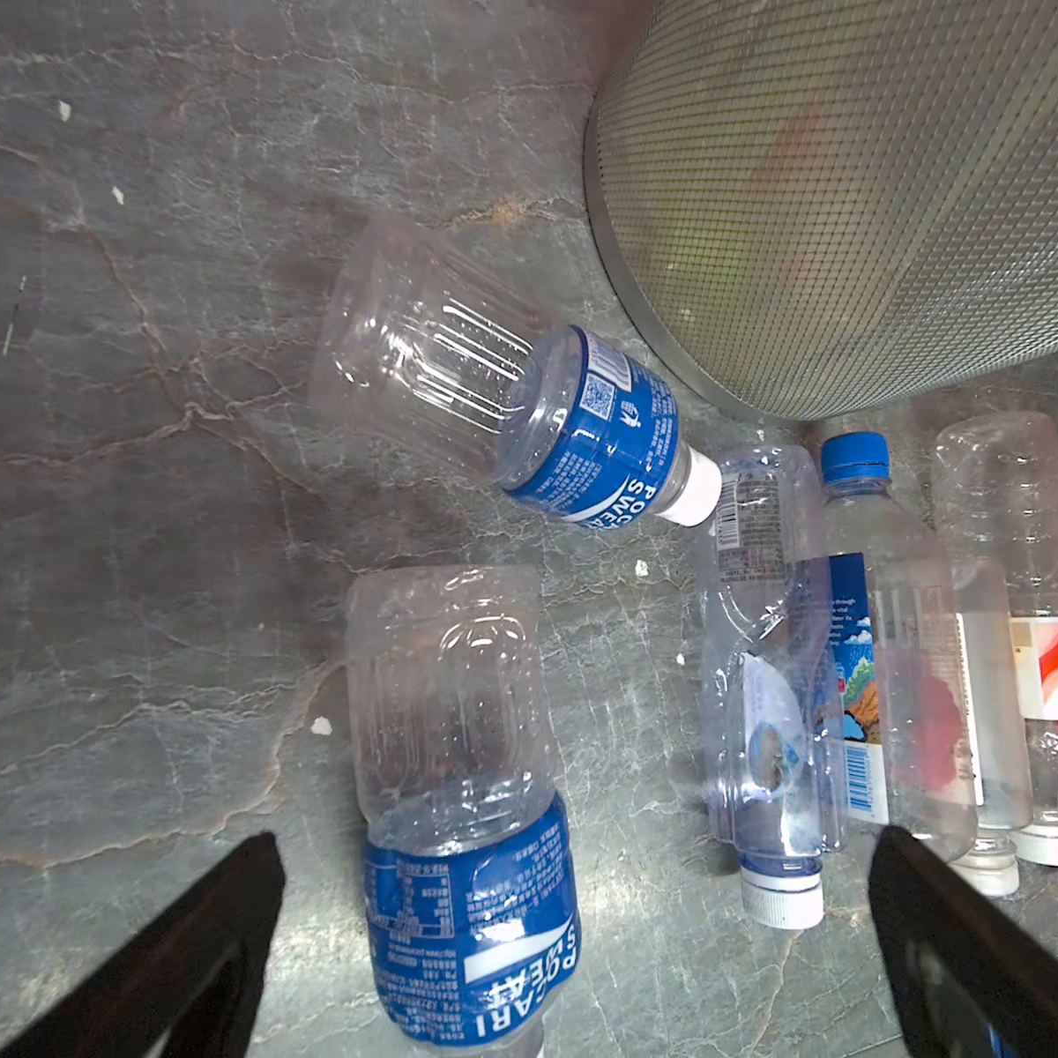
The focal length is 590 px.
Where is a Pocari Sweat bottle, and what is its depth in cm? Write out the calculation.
Location: (467, 853)
Opposite edges: (369, 821), (564, 805)
Size in the image = sqrt((564 - 369)^2 + (821 - 805)^2) = 196 px
Actual size ≈ 5.8 cm
Distance = focal length * actual size / size in the image = 590 * 5.8 / 196 = 17.5 cm
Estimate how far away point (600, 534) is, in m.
0.264
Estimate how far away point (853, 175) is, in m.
0.191
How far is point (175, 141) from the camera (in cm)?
21.0
